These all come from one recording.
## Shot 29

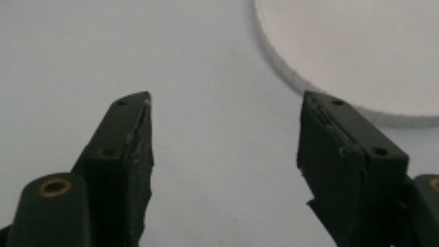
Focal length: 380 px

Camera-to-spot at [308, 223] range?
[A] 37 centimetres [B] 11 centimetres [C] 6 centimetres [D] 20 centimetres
[D]
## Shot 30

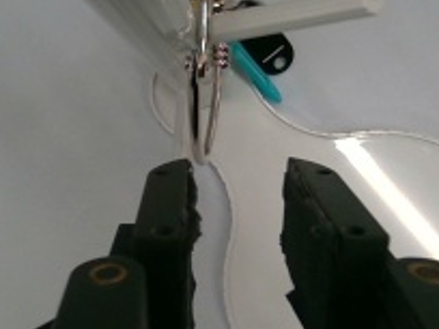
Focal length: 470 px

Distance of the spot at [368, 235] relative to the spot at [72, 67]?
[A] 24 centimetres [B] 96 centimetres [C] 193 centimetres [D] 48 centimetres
[A]
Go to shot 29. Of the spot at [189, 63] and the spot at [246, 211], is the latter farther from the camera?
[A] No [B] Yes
[A]
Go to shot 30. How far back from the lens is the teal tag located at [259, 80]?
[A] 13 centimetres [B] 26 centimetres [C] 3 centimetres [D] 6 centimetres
[B]
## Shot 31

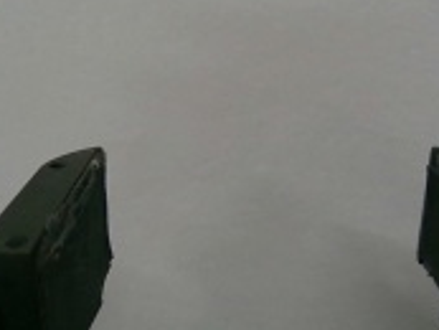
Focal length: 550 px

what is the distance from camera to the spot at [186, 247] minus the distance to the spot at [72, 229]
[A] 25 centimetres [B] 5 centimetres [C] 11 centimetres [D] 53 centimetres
[B]
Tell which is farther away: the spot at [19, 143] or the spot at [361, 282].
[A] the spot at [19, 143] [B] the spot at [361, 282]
[A]
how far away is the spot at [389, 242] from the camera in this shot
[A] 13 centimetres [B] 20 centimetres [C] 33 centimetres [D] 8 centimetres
[A]
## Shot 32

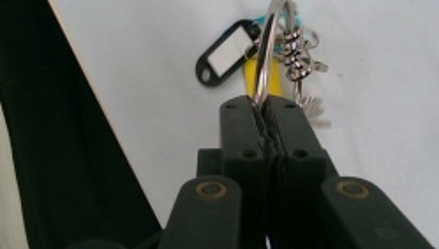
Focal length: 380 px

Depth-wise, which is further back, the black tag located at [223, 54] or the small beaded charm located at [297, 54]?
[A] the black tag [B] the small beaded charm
[A]
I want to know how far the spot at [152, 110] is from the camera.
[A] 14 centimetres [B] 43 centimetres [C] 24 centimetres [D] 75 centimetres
[C]
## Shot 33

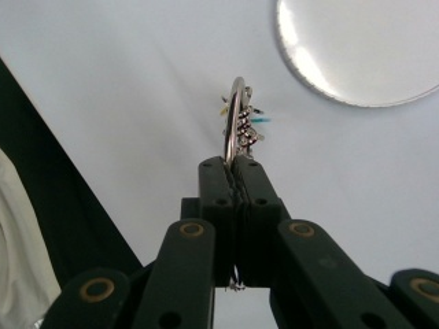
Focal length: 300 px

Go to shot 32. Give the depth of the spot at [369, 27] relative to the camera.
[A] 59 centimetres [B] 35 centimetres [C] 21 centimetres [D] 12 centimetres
[C]
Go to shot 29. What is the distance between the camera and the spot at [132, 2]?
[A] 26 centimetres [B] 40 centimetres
[A]
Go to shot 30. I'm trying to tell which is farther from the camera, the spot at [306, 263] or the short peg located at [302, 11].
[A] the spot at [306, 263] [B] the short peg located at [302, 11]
[B]
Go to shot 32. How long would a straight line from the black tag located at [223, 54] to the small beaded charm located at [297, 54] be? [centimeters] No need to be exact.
6 centimetres.
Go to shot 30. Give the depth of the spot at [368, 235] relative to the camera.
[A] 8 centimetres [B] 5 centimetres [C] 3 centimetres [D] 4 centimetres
[A]
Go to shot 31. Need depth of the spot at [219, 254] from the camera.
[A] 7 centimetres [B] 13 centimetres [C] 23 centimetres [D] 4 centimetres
[B]
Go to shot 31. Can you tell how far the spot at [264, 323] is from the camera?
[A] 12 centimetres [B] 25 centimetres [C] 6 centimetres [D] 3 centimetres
[A]
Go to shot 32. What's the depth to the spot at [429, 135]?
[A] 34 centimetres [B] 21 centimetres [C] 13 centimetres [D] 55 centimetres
[B]
